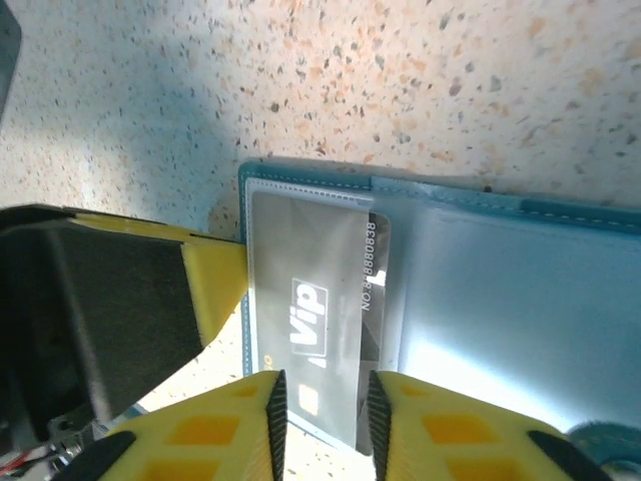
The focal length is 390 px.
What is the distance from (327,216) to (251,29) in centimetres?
7.2

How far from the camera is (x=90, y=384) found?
10.9 centimetres

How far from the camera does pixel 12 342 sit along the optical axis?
10.4 centimetres

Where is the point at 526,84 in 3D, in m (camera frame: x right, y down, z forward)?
(0.048, -0.038, 0.091)

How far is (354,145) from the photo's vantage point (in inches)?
4.82

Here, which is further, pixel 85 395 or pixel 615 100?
pixel 85 395

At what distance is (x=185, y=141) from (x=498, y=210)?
0.13 m

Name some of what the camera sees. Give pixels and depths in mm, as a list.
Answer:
- grey credit card [315, 301]: 134 mm

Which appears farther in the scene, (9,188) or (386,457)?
(9,188)

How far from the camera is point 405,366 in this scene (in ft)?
0.40

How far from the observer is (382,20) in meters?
0.11

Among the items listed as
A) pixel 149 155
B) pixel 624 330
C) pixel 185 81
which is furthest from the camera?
pixel 149 155

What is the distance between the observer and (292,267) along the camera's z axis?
13.7 cm

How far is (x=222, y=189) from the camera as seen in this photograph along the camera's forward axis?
16.3 centimetres

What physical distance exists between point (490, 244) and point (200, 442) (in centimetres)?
8.0

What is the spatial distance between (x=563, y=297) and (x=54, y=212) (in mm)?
159

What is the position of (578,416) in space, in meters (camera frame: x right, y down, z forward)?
(0.066, 0.044, 0.099)

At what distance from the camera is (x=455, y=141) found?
10.4 cm
